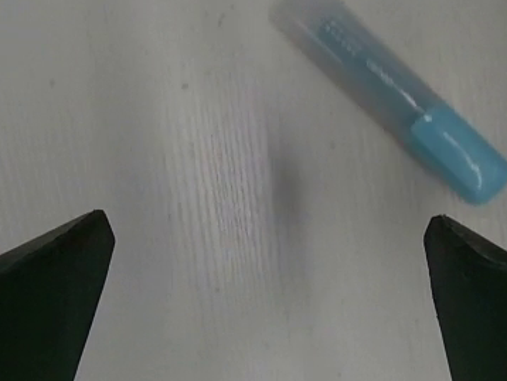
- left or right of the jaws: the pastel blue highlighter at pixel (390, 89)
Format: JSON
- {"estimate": "right"}
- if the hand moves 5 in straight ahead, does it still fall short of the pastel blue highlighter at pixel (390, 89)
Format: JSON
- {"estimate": false}
